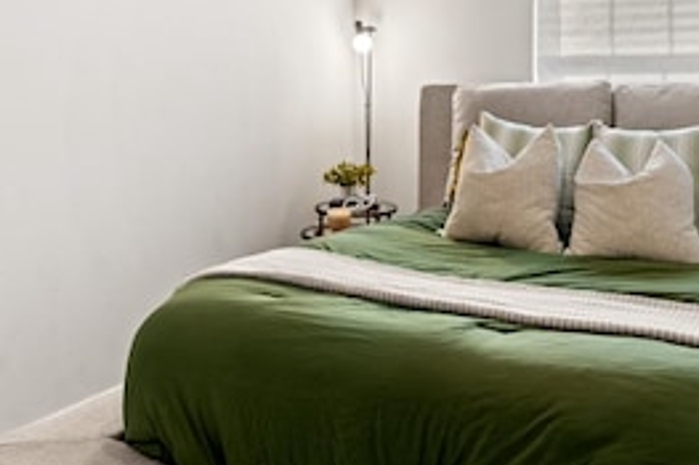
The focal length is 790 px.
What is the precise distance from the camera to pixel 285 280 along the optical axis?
196 cm

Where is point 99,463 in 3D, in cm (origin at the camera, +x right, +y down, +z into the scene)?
(-53, 48, 182)

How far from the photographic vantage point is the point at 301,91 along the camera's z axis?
385 cm

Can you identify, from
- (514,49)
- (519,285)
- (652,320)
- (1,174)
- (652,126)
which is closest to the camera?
(652,320)

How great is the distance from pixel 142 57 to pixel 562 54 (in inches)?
76.2

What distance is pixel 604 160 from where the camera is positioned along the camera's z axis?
8.20ft

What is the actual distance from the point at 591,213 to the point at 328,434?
4.05 ft

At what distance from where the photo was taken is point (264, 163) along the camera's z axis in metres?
3.66

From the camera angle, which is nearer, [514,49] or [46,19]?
[46,19]

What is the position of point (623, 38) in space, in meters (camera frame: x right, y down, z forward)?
(1.26, -0.89, 3.51)

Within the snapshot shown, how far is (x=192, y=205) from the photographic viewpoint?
129 inches

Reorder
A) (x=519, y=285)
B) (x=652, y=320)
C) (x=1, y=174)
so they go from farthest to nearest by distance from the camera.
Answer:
(x=1, y=174) > (x=519, y=285) > (x=652, y=320)

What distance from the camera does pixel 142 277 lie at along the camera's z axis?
3096 mm

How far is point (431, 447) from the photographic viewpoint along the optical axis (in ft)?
4.77

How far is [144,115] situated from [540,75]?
6.14 feet

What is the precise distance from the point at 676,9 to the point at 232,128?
6.67 feet

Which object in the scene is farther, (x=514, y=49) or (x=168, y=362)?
(x=514, y=49)

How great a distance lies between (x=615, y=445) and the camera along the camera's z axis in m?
1.29

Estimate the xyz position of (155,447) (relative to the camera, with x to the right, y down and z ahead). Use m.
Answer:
(-0.42, 0.46, 1.83)

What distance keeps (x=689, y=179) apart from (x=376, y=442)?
4.73ft

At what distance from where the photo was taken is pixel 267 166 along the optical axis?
368 centimetres

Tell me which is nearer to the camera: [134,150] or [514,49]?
[134,150]

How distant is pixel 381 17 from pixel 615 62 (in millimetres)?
1246
